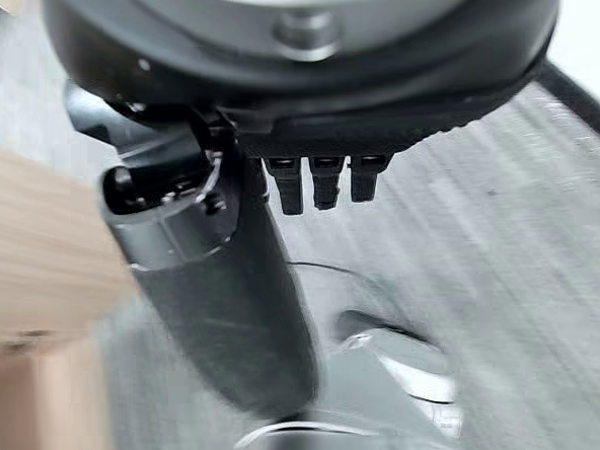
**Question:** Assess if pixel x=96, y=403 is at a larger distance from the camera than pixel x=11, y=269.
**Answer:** Yes

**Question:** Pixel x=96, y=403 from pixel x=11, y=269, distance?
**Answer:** 40 cm

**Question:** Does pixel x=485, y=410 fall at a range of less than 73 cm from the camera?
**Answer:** Yes

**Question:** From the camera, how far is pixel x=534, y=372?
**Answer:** 48 cm

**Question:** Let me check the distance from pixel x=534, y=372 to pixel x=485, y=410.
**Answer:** 10 cm

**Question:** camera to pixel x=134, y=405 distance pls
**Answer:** 70 cm

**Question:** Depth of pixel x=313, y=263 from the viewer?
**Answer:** 66 cm

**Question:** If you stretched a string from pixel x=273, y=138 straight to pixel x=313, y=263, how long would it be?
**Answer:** 61 cm

